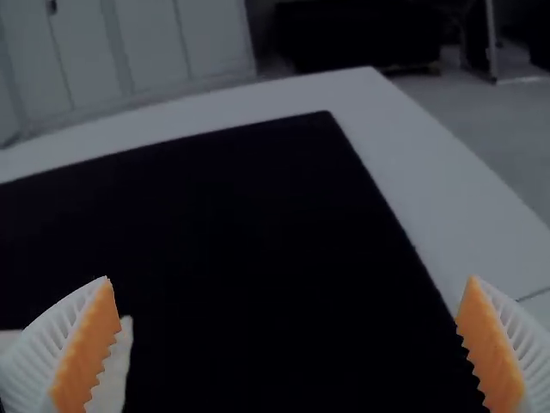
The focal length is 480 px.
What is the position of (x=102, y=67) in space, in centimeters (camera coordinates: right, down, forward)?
(-136.6, -113.0, 323.9)

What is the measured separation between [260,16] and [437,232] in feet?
11.887

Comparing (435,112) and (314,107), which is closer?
(314,107)

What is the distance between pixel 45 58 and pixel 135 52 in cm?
76.9

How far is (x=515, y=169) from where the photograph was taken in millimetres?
1969

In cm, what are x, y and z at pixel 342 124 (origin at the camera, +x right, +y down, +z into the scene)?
(10.7, -15.9, 81.4)

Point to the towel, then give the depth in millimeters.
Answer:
(113, 369), 402 millimeters

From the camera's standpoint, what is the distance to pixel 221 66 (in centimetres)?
340.3

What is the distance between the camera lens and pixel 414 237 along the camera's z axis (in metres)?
0.530

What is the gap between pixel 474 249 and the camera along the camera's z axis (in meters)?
0.495

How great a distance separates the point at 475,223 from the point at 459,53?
362.8 cm

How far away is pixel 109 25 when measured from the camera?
3059 mm

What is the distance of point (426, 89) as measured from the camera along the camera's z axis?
293.0 centimetres

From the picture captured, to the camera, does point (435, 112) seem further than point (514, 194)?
Yes

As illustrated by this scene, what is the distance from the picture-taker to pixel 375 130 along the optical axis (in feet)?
2.558

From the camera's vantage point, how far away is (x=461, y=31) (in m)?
3.120

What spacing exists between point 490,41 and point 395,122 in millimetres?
2529

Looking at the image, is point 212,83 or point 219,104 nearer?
point 219,104
